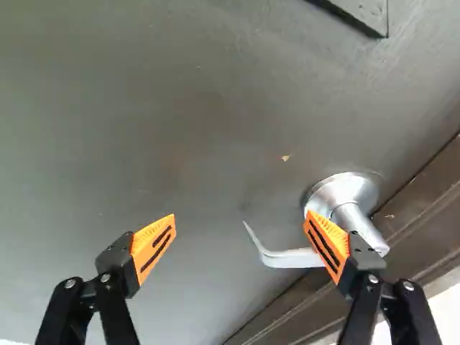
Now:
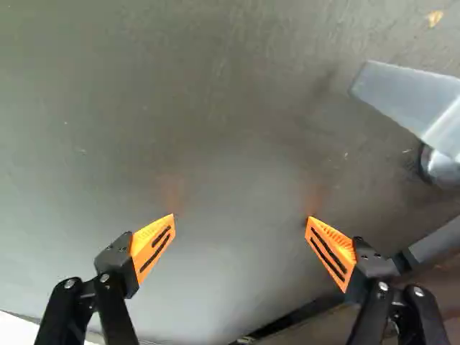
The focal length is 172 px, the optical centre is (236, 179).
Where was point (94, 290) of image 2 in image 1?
on the gripper
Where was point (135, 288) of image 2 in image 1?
on the gripper
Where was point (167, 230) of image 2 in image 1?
[168, 230]
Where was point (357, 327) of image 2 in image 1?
on the gripper
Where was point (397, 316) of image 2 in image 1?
on the gripper
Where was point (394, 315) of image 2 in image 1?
on the gripper
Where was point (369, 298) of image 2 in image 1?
on the gripper
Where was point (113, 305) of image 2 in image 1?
on the gripper
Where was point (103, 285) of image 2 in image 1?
on the gripper
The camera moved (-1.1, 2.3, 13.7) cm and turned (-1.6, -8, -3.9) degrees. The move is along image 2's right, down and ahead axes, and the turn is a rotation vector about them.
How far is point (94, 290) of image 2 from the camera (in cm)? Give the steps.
In image 1: it moves with the camera, so can't triangulate
Depth by eye ≈ 10.0 cm
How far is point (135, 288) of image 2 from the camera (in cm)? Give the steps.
In image 1: it moves with the camera, so can't triangulate
Depth by eye ≈ 12.0 cm
